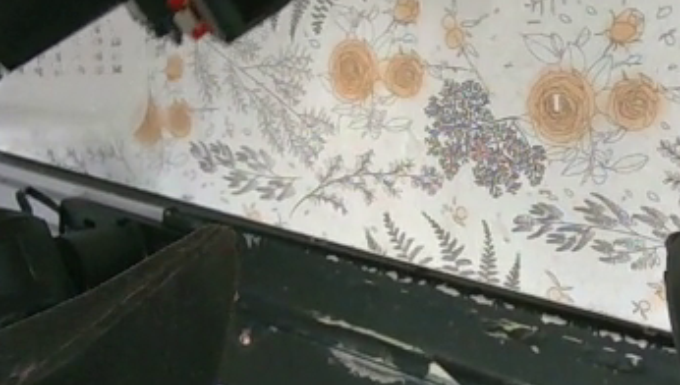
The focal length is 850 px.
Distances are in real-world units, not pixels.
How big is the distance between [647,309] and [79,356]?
1.265 feet

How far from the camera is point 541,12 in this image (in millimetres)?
446

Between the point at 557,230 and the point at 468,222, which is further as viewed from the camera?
the point at 468,222

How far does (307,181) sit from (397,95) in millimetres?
97

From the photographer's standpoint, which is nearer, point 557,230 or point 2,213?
point 557,230

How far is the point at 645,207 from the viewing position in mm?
422

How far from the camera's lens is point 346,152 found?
552 mm

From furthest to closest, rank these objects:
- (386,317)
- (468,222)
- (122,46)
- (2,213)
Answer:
(122,46)
(2,213)
(386,317)
(468,222)

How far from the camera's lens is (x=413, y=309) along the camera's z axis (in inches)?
20.93

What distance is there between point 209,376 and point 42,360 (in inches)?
1.97

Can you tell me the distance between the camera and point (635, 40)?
0.413 metres

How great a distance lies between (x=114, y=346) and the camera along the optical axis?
0.339 feet

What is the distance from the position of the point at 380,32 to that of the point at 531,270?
0.172m

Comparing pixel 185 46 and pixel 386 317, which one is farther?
pixel 185 46

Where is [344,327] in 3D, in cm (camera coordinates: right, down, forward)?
(0.5, 8.8, 57.2)

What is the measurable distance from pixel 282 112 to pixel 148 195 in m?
0.167

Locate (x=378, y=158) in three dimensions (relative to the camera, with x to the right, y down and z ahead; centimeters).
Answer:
(2.6, -2.2, 53.6)

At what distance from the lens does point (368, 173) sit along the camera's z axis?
21.35 inches

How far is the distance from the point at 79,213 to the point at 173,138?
13.4 cm

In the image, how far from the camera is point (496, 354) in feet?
1.626

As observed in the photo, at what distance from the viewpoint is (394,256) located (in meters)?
0.536

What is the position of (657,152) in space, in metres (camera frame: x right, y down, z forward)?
(0.161, -0.020, 0.414)

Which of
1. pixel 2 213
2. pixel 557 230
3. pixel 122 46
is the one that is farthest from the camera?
pixel 122 46
